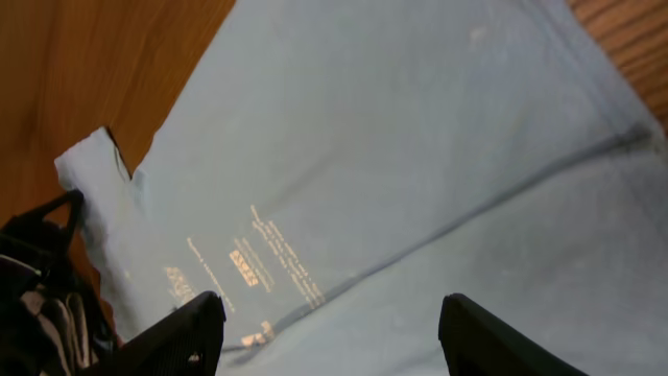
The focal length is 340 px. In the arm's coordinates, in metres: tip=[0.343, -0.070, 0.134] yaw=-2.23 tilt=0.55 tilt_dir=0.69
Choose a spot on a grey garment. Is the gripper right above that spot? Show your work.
Grey garment: pixel (372, 113)
Where the gripper would land: (450, 183)
Gap right in the image ~ -0.056 m
Gap up in the image ~ 0.039 m
Image right, in the arm's axes = (cos(yaw), sin(yaw)) = (cos(-2.23), sin(-2.23)) = (-0.612, -0.790)
Image up, in the arm's axes = (-sin(yaw), cos(yaw)) = (0.790, -0.612)
Move = gap right * image right + gap up * image up = -0.056 * (-0.612, -0.790) + 0.039 * (0.790, -0.612) = (0.065, 0.020) m
New position = tip + move = (0.343, -0.070) + (0.065, 0.020) = (0.408, -0.050) m
Length of the move = sqrt(0.065**2 + 0.020**2) = 0.068 m
Lined up (within 0.02 m)? 0.068 >= 0.02, so no
